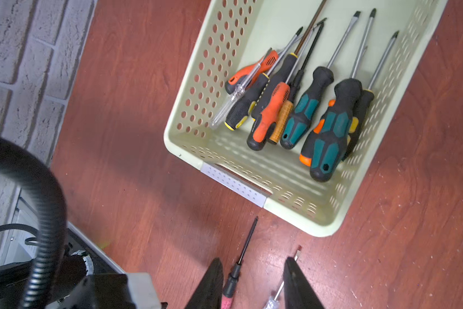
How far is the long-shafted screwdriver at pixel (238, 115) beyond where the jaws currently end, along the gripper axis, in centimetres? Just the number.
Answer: 20.1
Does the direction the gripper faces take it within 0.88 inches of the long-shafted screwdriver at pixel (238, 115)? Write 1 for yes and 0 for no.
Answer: 0
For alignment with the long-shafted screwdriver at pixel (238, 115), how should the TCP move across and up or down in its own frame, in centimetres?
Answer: left by 2.8 / up by 2.7
